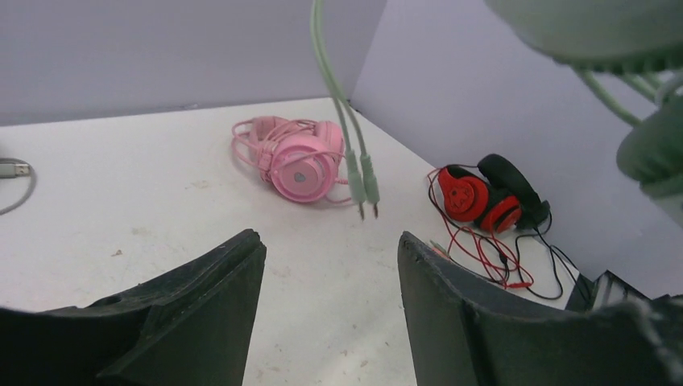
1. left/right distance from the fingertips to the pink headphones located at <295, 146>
63 millimeters to the left
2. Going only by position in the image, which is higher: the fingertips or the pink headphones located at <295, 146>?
The pink headphones located at <295, 146>
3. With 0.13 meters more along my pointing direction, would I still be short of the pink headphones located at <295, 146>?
Yes
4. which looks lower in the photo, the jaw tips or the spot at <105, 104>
The jaw tips
